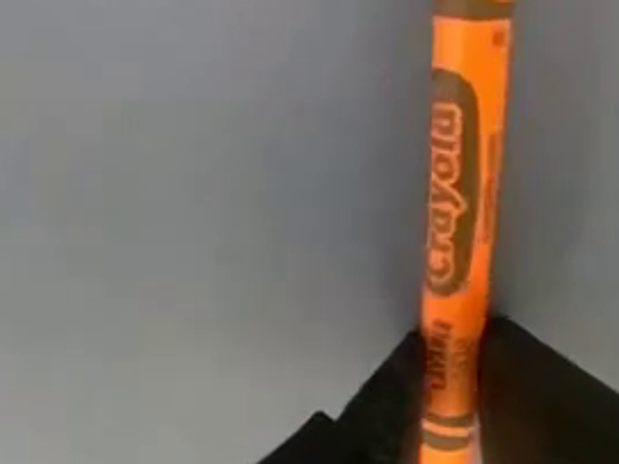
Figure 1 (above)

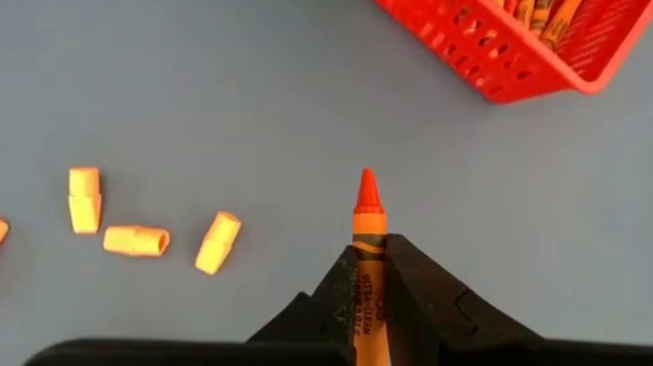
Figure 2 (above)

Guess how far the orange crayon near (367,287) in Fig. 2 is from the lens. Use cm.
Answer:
8.8
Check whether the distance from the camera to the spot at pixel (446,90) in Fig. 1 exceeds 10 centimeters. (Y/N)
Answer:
N
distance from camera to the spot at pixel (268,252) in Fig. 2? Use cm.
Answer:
17.6
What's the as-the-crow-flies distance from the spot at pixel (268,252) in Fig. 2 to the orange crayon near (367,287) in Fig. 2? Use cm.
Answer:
9.5
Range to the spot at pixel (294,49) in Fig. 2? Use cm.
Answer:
19.7
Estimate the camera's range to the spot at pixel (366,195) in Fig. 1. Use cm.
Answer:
9.3
